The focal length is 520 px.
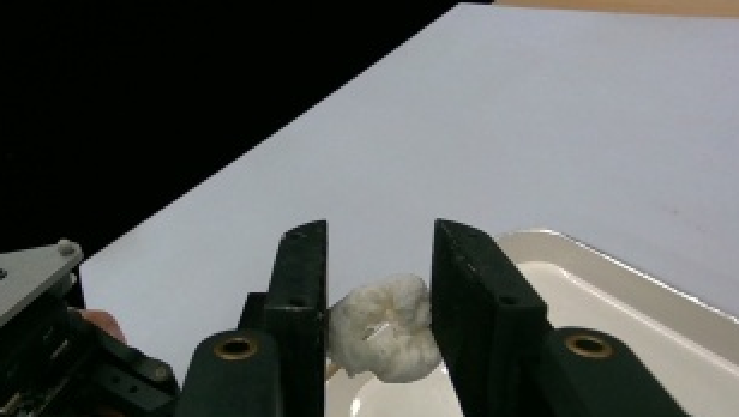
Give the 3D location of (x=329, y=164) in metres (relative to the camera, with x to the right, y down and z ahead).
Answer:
(-0.035, -0.038, 0.447)

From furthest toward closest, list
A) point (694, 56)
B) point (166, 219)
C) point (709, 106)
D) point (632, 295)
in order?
point (166, 219)
point (694, 56)
point (709, 106)
point (632, 295)

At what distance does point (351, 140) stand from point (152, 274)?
0.680 feet

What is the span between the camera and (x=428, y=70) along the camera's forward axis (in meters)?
0.506

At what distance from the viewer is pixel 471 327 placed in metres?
0.076

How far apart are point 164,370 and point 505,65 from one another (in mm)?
361

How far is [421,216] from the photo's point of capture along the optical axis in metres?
0.345

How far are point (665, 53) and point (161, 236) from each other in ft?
1.407

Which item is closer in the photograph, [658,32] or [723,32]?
[723,32]

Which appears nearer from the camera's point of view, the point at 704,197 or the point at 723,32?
the point at 704,197

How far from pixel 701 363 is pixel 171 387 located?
0.704 feet

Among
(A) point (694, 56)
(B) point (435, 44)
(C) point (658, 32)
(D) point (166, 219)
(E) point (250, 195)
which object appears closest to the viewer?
(A) point (694, 56)

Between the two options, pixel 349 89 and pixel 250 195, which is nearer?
pixel 250 195

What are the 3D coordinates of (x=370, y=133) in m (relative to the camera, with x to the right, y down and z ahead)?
(0.000, -0.066, 0.459)

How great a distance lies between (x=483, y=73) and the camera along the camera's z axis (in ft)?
1.497

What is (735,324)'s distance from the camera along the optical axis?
0.195 m

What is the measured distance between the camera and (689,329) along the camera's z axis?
212 millimetres

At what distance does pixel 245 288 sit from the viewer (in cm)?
36.3

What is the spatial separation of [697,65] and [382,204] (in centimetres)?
21.9

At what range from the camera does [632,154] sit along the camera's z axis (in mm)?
311

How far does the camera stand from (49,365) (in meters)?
0.201

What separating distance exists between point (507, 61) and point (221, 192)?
283mm

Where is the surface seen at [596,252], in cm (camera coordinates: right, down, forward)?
(10.3, 2.0, 24.3)
